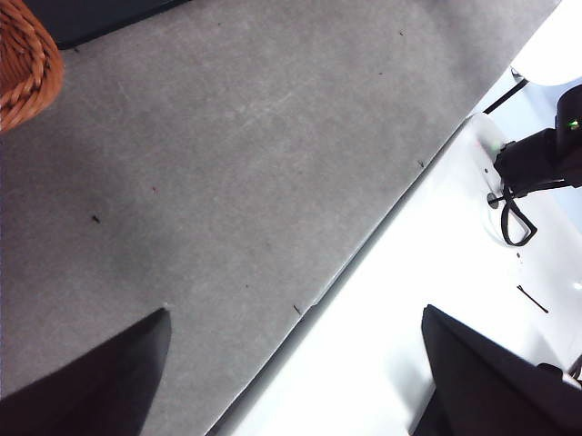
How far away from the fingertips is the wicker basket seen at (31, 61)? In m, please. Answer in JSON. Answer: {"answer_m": 0.20}
